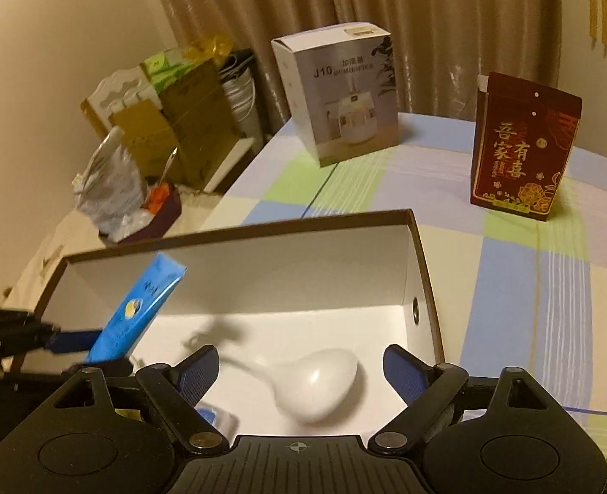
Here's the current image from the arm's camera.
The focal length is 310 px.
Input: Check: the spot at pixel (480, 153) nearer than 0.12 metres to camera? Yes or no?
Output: No.
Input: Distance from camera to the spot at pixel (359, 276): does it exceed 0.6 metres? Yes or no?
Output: No.
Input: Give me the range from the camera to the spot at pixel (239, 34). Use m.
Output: 1.323 metres.
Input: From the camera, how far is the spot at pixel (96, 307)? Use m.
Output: 0.308 metres.
